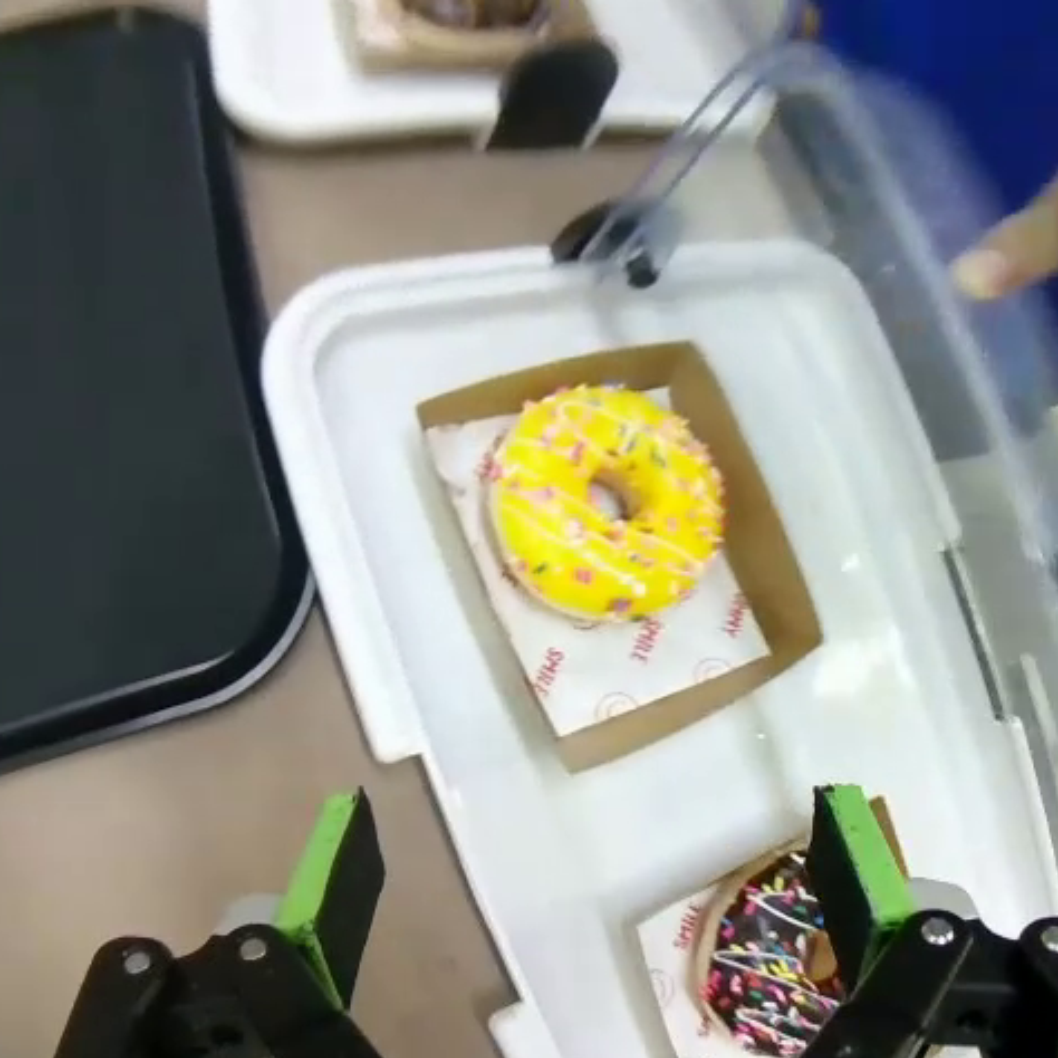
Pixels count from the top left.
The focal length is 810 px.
> I want a half-size crop that includes the part of the black tray at pixel <121, 581>. Which half do I discard, left or right?
Right.
> Where would you grab the black tray at pixel <121, 581>, its right or left side, to pull it out toward the nearest side edge of the image?
Left.
